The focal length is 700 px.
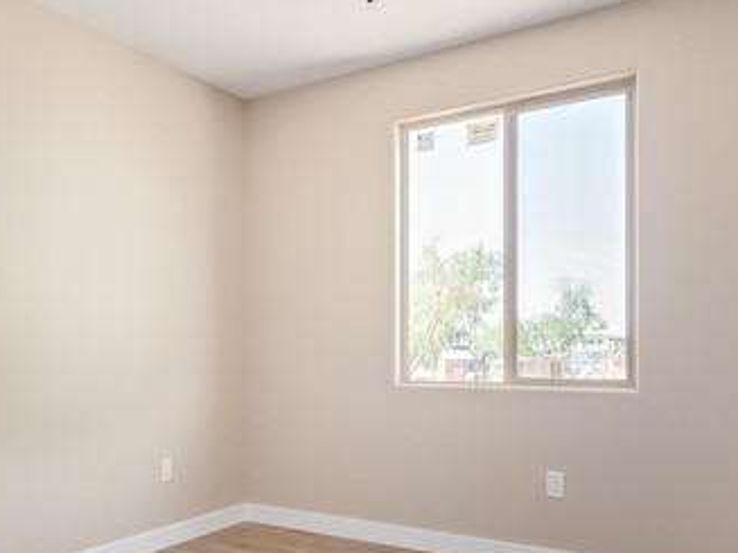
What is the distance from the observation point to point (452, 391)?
3833 millimetres

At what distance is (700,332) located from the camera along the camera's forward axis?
3.32 meters

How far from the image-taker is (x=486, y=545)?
3644mm

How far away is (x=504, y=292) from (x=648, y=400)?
2.82ft

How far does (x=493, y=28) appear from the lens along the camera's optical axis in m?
3.76

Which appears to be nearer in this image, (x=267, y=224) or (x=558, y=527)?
(x=558, y=527)

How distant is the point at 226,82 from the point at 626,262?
8.13 feet

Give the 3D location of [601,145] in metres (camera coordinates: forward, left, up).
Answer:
(3.68, -1.10, 0.62)

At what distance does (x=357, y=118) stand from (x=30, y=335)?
2257 millimetres

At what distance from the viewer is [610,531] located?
11.2ft

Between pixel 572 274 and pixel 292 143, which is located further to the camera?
pixel 292 143

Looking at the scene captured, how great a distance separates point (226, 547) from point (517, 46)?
3.06 meters

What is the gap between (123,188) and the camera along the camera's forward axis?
11.8ft

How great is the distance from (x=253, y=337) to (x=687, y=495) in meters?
2.51

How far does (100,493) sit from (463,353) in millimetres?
2069

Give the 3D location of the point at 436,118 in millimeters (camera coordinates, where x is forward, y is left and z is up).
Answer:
(4091, -351, 870)

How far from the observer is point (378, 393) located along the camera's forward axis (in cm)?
404

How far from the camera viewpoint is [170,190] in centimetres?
395

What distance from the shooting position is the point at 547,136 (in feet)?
12.5

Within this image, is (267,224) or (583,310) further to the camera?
(267,224)

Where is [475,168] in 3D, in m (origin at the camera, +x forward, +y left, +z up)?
(4.00, -0.55, 0.58)
